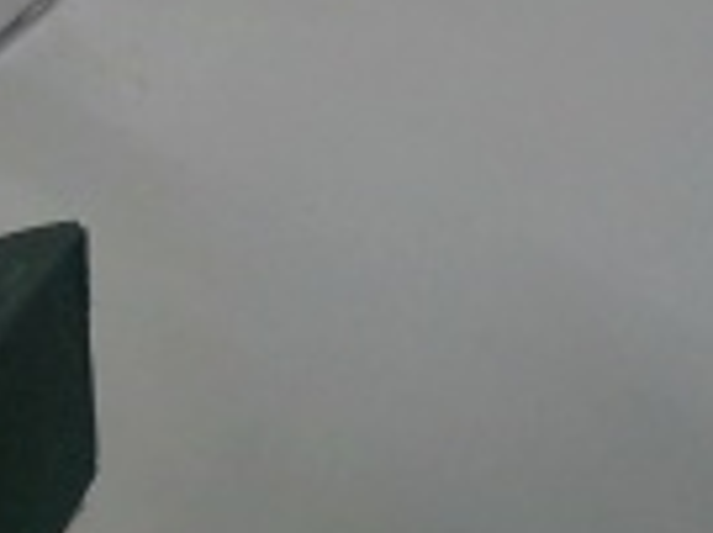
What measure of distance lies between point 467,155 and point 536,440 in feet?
0.173

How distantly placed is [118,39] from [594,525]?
119mm

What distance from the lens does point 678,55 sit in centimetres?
20.7

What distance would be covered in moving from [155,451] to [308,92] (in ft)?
0.233

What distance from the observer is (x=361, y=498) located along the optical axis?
0.161m

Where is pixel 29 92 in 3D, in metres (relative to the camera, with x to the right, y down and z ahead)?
(-0.057, -0.031, 0.202)

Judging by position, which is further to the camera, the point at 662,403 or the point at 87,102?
the point at 87,102

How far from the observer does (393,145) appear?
0.195m

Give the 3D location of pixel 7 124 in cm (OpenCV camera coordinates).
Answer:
(-6.0, -2.5, 19.8)

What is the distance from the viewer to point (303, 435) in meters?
0.166

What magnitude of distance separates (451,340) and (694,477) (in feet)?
0.132

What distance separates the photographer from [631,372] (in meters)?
0.172

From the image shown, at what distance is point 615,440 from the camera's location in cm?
16.6

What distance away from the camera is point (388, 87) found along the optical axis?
203 mm

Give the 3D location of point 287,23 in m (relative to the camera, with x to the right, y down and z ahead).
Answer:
(-0.013, -0.045, 0.211)

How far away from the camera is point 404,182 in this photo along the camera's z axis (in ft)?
0.627

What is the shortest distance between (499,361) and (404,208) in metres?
0.031

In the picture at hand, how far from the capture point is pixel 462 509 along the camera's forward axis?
16.0 centimetres

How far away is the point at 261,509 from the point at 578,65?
0.099 metres
